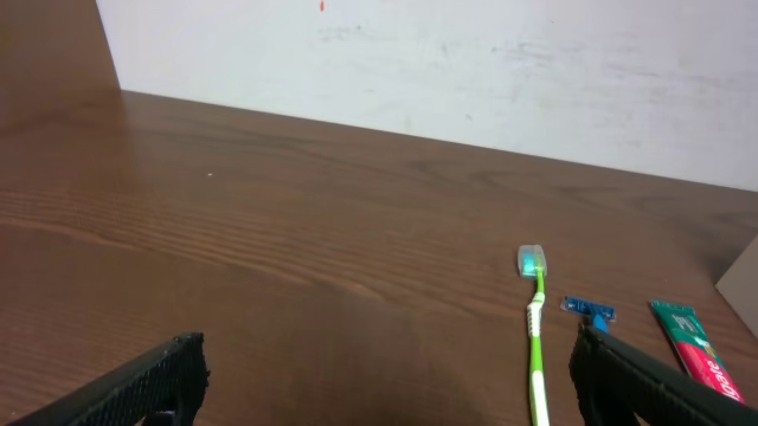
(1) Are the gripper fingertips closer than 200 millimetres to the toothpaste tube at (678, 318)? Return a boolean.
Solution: false
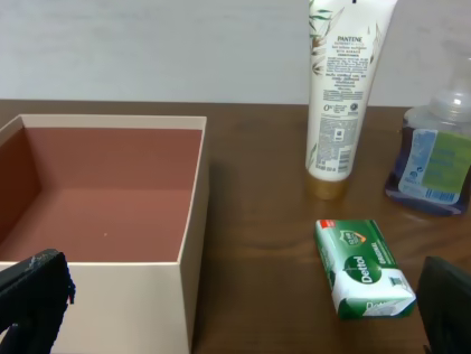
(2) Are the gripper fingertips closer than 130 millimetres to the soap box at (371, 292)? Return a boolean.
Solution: false
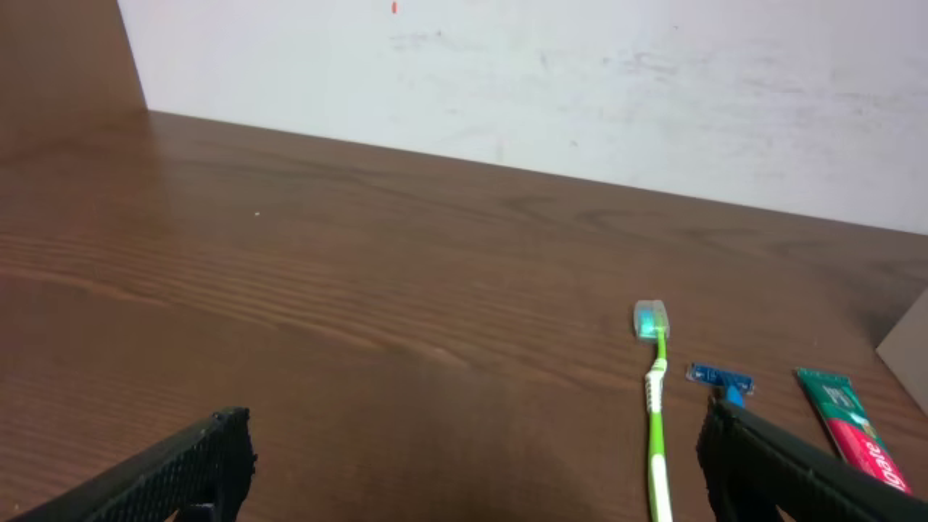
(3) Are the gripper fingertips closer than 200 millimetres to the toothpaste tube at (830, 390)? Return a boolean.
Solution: false
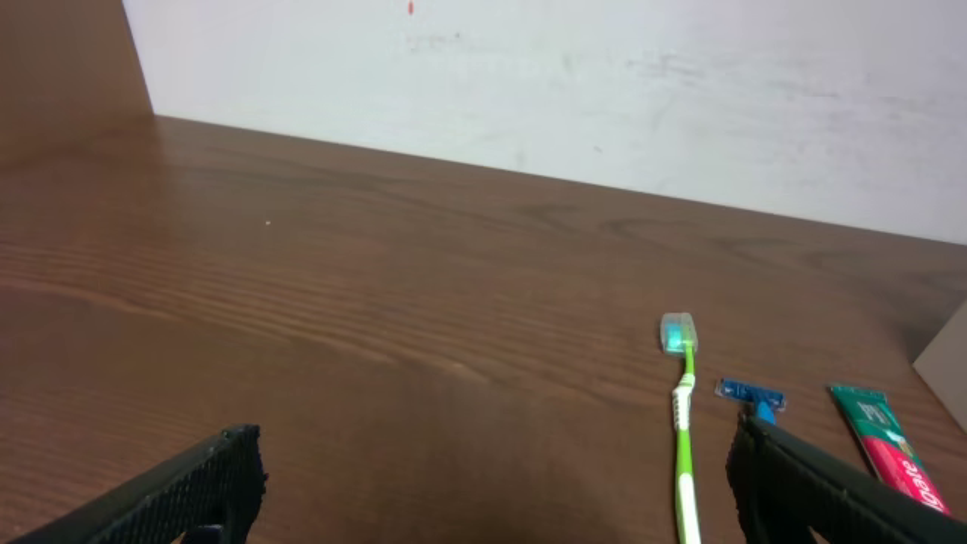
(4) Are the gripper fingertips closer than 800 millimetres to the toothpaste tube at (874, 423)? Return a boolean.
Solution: true
